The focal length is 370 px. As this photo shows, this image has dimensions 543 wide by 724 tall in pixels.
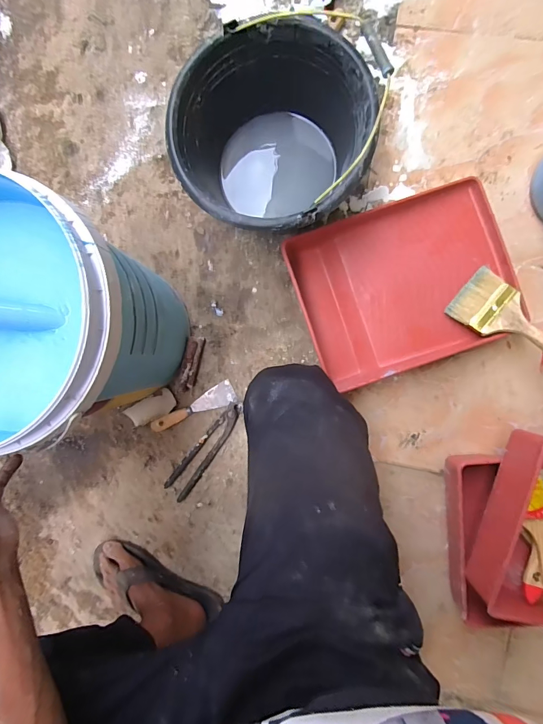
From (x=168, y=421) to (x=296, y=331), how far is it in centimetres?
30.2

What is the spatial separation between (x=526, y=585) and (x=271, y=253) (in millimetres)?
698

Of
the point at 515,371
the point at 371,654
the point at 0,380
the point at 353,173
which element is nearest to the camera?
the point at 371,654

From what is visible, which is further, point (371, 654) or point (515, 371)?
point (515, 371)

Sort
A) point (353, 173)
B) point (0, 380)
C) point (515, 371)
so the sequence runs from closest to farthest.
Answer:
1. point (0, 380)
2. point (353, 173)
3. point (515, 371)

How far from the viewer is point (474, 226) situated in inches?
25.32

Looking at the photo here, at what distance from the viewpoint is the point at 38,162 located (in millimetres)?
765

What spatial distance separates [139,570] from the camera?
2.278 feet

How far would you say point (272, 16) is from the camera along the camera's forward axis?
526 mm

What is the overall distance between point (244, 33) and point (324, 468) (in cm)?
61.4

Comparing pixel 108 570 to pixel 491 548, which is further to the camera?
pixel 108 570

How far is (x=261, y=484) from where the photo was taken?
0.467 metres

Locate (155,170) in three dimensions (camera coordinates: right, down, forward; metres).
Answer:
(-0.229, -0.378, 0.738)

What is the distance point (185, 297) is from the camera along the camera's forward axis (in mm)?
733

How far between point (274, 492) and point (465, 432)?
17.03 inches

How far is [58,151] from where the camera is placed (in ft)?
2.492

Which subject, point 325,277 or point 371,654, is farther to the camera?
point 325,277

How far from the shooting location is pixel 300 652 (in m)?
0.418

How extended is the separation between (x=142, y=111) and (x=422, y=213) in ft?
1.898

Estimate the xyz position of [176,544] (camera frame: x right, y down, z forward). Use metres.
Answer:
(-0.187, 0.360, 0.738)

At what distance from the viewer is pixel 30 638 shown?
35.9 centimetres

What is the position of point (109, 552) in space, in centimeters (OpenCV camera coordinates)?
(-31.2, 36.6, 71.8)

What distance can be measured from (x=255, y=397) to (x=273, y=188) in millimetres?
454
